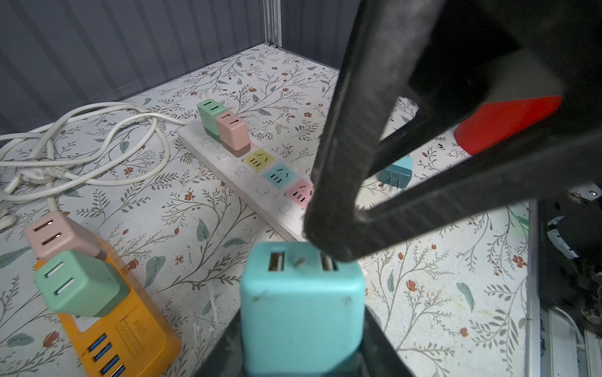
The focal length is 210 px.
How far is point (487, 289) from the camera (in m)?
0.236
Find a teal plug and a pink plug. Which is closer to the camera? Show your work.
Teal plug: pixel (302, 292), depth ≈ 6.3 cm
Pink plug: pixel (55, 234), depth ≈ 17.5 cm
Depths: 6.3 < 17.5
Closer to the camera: teal plug
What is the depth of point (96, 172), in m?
0.296
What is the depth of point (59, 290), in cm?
15.1
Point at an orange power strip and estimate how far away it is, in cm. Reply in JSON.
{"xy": [128, 343], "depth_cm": 17.0}
